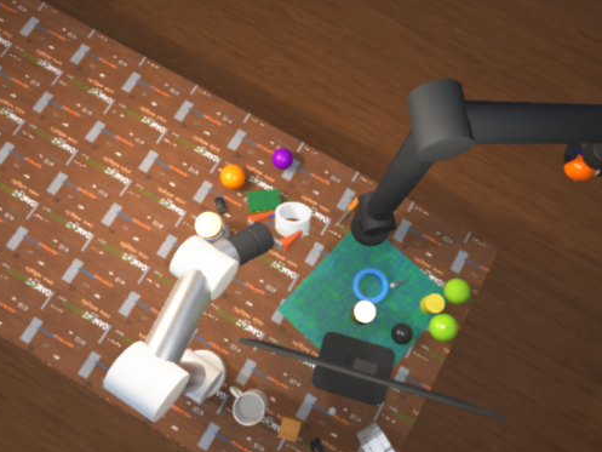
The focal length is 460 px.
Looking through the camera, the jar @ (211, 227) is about 133 centimeters away.
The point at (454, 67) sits 247 centimeters from the camera.
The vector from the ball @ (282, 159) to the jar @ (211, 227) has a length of 31 centimeters.
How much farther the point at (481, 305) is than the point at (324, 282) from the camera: 75 centimeters.
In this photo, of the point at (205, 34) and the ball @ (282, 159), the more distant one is the point at (205, 34).
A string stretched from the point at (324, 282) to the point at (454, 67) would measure 167 centimeters.
